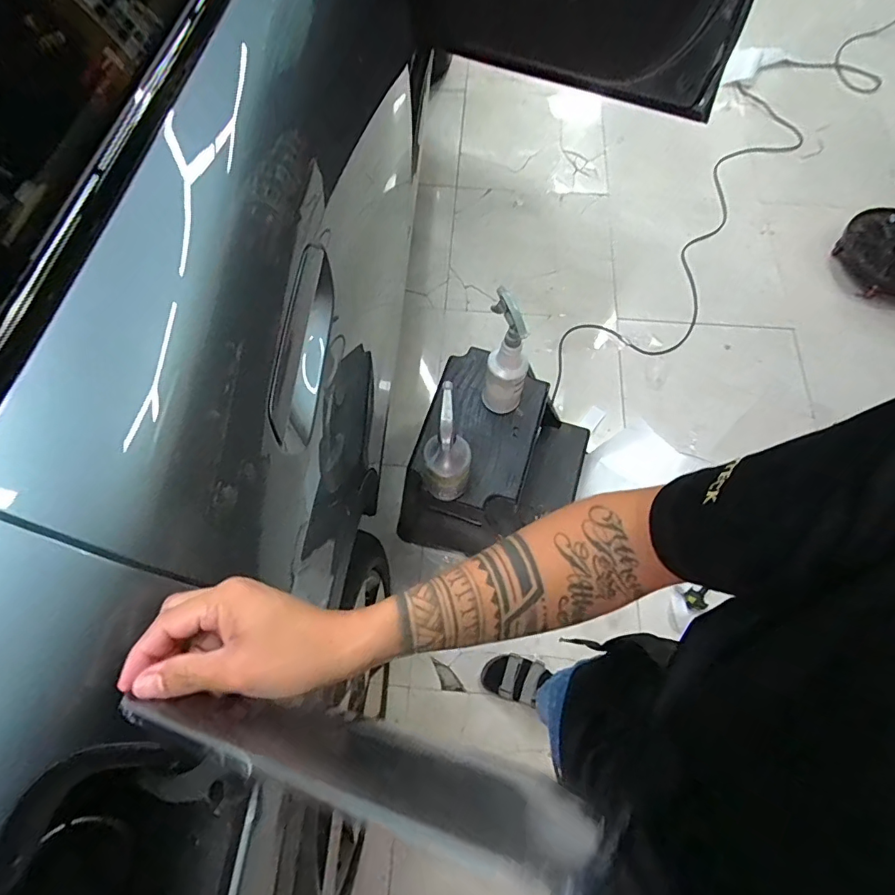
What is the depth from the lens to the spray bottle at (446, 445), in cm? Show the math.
Edges: (451, 382), (438, 499)
Actual span across the line of sight ≈ 22.6 cm
Span in pixels = √((451 - 438)² + (499 - 382)²) = 118 px
Focal length ≈ 490 px
Distance from the camera = focal length × actual span / span in pixels = 490 × 22.6 / 118 = 93.8 cm
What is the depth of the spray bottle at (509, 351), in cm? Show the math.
Edges: (508, 292), (494, 414)
Actual span across the line of sight ≈ 25.6 cm
Span in pixels = √((508 - 494)² + (414 - 292)²) = 123 px
Distance from the camera = focal length × actual span / span in pixels = 490 × 25.6 / 123 = 102.0 cm
